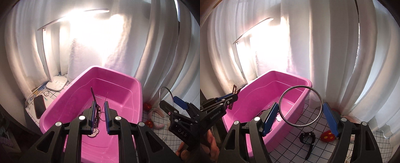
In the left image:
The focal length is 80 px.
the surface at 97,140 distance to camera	26.6 cm
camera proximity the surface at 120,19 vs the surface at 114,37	the surface at 120,19
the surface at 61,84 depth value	48.0 cm
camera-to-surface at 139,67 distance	30.0 cm
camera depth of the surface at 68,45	42.3 cm
